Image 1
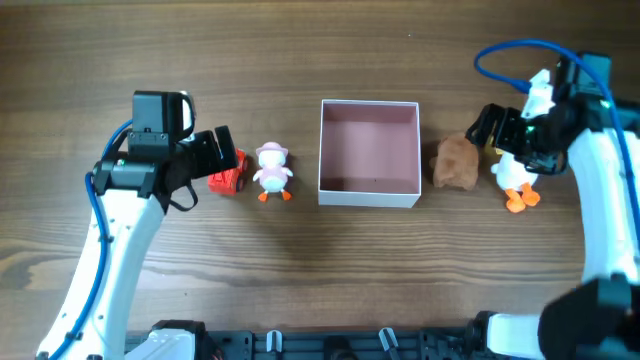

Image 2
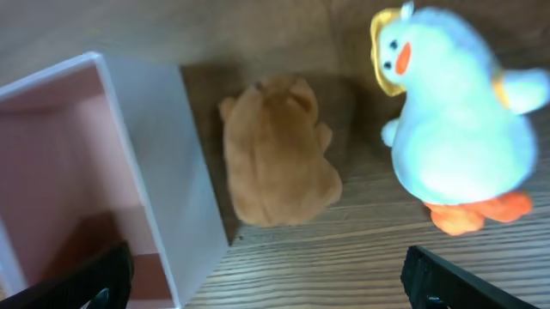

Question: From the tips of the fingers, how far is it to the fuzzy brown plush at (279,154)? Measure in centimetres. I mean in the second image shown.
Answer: Around 8 centimetres, I'd say.

